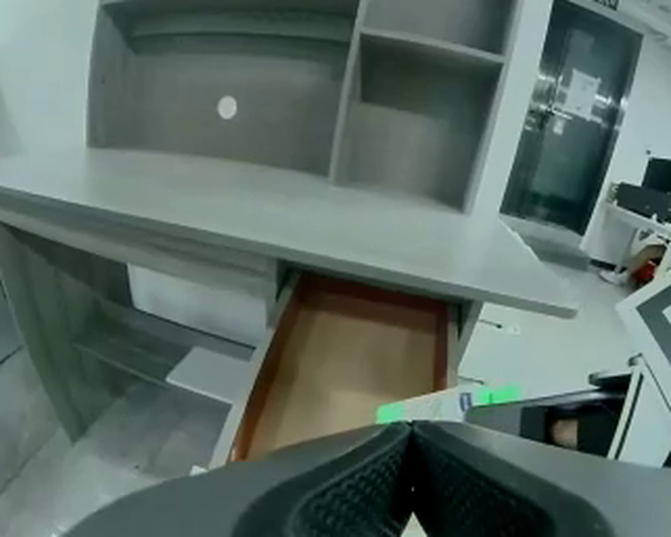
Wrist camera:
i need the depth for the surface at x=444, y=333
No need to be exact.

0.33 metres.

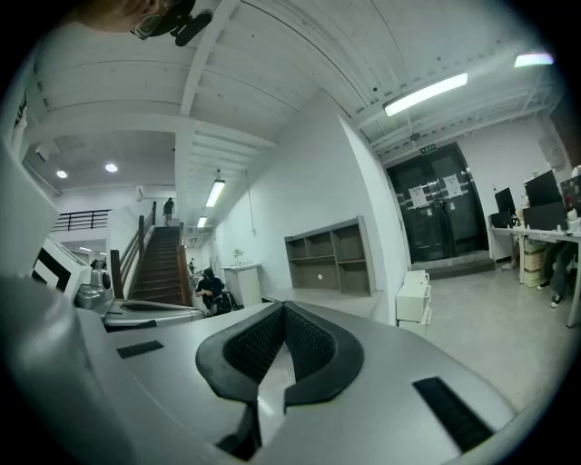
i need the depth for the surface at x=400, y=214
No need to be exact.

2.57 metres.

